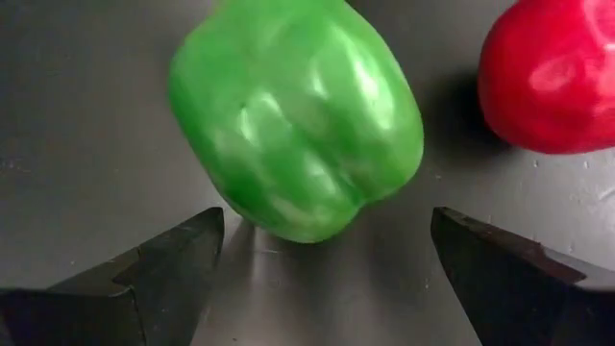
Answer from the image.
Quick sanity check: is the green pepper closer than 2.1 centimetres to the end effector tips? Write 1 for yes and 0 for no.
0
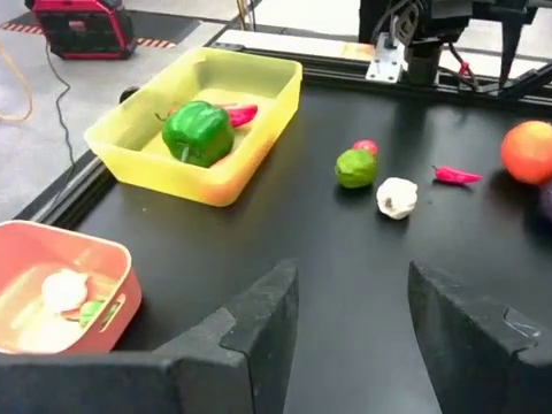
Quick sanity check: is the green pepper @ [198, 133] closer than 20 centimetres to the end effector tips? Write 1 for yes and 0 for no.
0
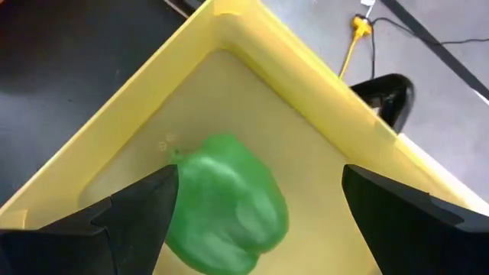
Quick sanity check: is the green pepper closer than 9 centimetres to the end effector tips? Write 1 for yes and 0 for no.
1
